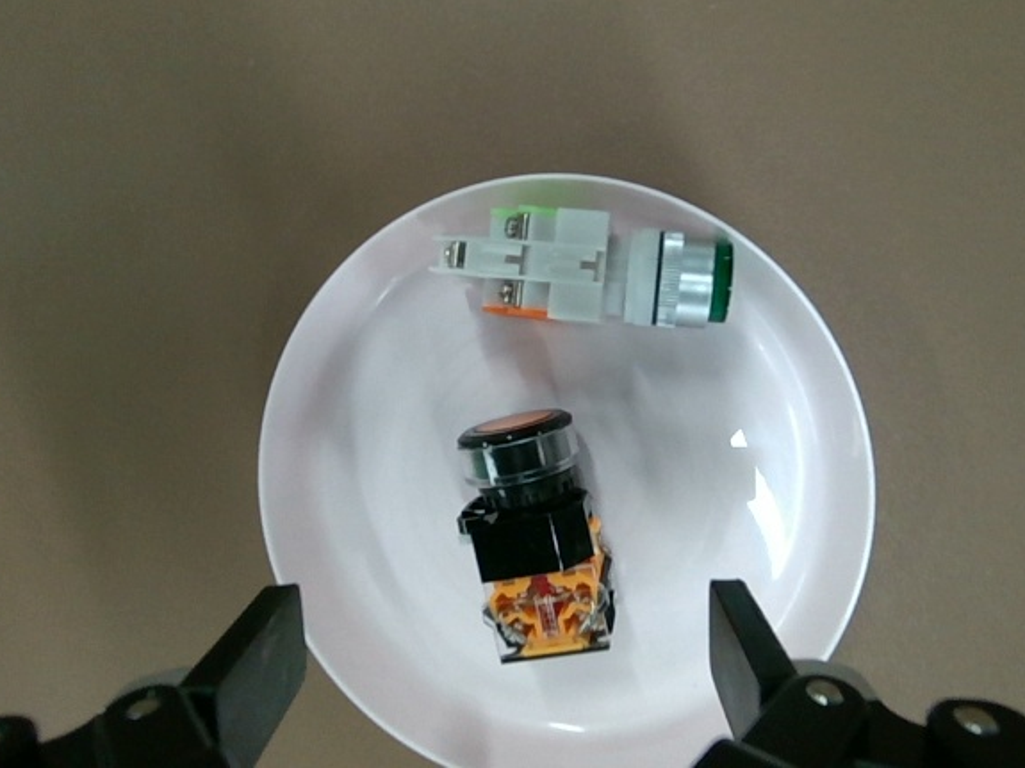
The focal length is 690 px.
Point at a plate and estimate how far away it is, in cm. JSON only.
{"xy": [728, 451], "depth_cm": 21.1}
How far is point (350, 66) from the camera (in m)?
0.233
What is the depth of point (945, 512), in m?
0.204
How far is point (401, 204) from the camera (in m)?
0.231
